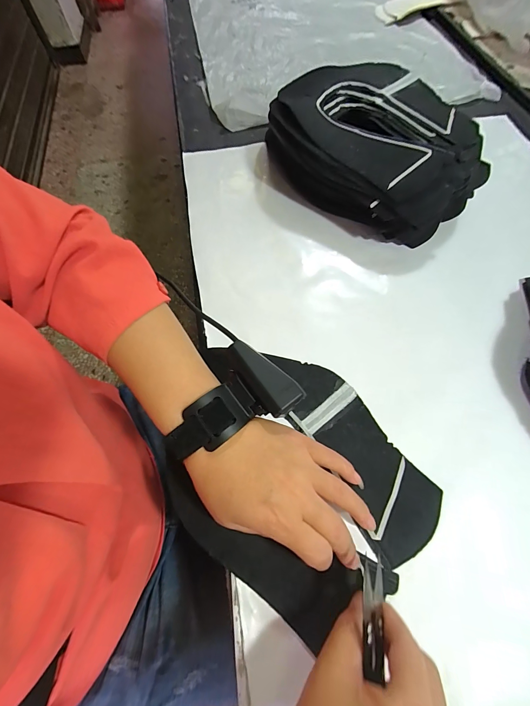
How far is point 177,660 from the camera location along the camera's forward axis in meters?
0.300

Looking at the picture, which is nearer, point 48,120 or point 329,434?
point 329,434

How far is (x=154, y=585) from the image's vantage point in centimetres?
33.0

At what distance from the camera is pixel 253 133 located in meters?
0.490

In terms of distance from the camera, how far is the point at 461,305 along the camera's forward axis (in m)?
0.338

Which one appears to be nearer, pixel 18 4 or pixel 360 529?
pixel 360 529

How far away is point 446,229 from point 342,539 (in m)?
0.386

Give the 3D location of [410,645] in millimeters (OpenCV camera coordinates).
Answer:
(88, 177, 181)

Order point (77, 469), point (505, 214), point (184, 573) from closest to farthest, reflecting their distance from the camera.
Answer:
1. point (77, 469)
2. point (184, 573)
3. point (505, 214)

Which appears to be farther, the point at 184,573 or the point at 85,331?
the point at 184,573

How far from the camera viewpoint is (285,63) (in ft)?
1.998

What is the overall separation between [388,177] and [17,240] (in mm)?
342

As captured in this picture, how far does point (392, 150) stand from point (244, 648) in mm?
486

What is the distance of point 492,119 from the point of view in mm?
499

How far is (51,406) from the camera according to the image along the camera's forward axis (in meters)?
0.204

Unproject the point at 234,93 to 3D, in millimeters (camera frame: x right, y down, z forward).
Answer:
(-53, -449, 520)

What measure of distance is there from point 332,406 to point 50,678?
334mm

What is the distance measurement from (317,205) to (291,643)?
0.457 meters

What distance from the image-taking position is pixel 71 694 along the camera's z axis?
0.284m

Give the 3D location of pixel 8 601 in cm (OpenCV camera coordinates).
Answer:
(-13.9, 13.5, 16.3)

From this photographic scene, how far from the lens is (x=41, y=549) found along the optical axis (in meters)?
0.184

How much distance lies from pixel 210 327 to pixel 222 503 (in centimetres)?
18.2

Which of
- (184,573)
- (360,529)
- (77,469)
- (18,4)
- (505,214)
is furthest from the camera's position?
(18,4)
